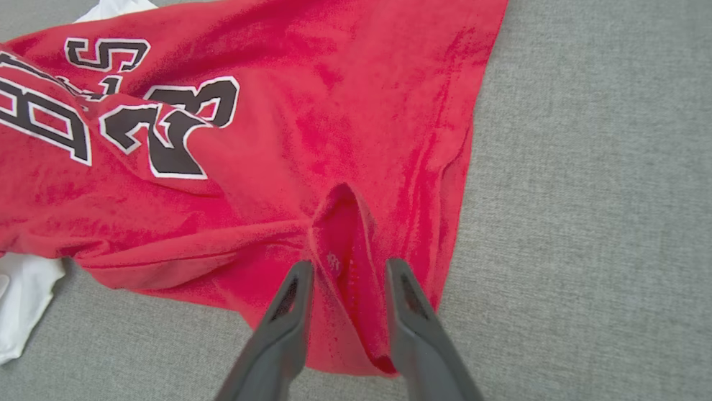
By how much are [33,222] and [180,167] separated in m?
0.080

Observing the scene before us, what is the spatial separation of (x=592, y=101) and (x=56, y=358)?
31.0 cm

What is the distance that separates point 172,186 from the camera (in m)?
0.178

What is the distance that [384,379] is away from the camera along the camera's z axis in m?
0.140

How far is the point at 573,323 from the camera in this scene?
135 millimetres

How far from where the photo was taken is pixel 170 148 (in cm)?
17.8

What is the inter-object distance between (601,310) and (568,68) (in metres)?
0.119

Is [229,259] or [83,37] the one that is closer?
[229,259]

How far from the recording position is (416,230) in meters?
0.157

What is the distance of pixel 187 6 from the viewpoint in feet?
0.727

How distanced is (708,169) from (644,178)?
2.6cm

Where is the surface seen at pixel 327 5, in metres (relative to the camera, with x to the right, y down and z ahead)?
(-0.017, -0.114, 0.219)

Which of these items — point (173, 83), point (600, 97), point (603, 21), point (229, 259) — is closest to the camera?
point (229, 259)

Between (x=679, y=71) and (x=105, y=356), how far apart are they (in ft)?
1.049

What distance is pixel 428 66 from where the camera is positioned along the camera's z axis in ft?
0.625

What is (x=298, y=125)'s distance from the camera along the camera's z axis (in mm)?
182

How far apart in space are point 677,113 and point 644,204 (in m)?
0.050

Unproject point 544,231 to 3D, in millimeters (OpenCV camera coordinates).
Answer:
(80, 13, 151)

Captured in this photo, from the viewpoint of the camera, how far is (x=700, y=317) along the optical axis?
12.7cm

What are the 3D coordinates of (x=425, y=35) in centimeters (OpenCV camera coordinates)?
(3.6, -8.5, 19.4)

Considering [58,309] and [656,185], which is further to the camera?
[58,309]

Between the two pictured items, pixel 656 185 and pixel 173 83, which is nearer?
pixel 656 185

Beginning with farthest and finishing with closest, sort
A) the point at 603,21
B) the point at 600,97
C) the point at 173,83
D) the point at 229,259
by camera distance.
the point at 173,83 > the point at 603,21 > the point at 600,97 > the point at 229,259
